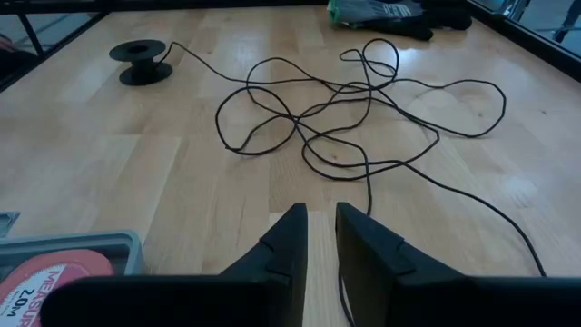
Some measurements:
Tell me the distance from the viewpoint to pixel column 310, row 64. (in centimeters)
40.8
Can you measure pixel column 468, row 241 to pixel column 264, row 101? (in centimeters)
24.1
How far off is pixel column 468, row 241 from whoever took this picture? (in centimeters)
20.2
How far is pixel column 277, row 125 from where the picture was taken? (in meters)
0.302
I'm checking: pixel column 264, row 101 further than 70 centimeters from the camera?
no
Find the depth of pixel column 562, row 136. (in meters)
0.286
